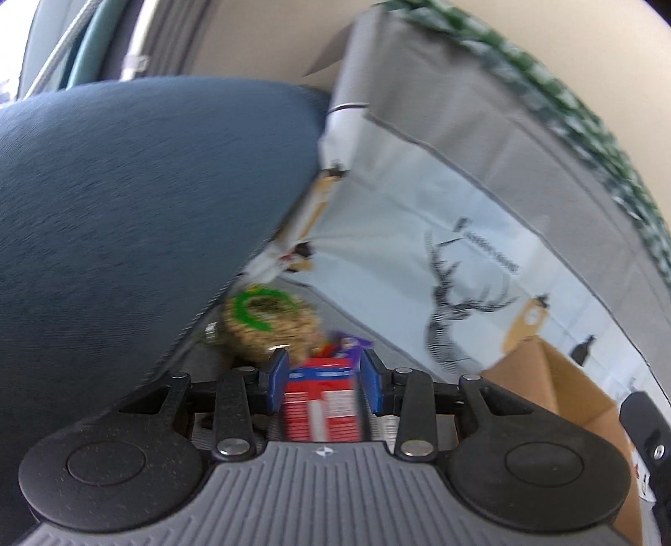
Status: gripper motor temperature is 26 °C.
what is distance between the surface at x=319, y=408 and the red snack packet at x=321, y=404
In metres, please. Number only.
0.004
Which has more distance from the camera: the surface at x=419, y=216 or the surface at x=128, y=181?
surface at x=419, y=216
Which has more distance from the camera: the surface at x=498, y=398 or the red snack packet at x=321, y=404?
red snack packet at x=321, y=404
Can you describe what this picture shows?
A black and grey two-fingered gripper faces a red packet and a clear bag of food on a printed cloth, with a blue padded surface on the left and a brown box on the right.
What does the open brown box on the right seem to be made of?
It seems to be made of cardboard.
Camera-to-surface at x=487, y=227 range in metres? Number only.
0.432
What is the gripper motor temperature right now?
The gripper motor temperature is 26 °C.
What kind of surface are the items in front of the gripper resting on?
A grey and white printed cloth
